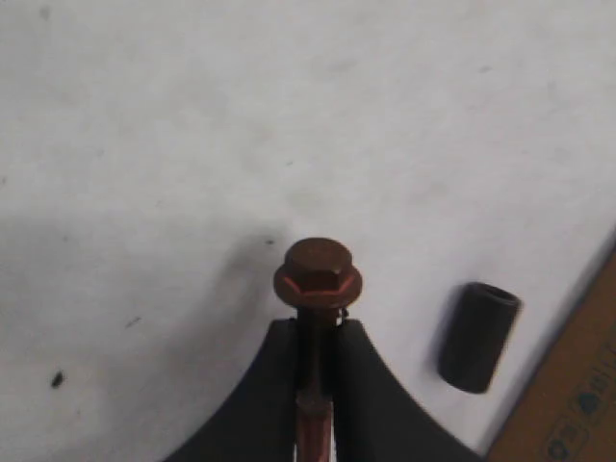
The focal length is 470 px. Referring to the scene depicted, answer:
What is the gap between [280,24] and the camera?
0.114 m

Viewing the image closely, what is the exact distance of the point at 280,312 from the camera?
0.481 ft

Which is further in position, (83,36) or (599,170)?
(599,170)

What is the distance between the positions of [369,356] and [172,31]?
0.081 meters

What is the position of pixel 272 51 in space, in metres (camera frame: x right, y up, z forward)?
(-0.010, 0.039, 0.116)

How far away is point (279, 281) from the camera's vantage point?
0.095 metres

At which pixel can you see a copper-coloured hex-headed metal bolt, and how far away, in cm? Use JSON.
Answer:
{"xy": [318, 272], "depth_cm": 8.9}

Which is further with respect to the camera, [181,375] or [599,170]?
[599,170]

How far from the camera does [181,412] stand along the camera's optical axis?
14.4 centimetres

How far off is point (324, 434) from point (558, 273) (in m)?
0.141

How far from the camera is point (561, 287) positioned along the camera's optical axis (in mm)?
208

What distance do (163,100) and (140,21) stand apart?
1.7 centimetres

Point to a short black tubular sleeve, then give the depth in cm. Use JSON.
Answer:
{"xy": [477, 337], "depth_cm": 16.3}

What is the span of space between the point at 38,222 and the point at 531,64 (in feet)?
0.489

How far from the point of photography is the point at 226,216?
0.127m

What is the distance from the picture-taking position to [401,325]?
173mm

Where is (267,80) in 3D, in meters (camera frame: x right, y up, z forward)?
(-0.011, 0.032, 0.118)

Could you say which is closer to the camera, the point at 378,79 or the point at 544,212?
the point at 378,79

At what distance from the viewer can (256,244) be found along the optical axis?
0.443ft
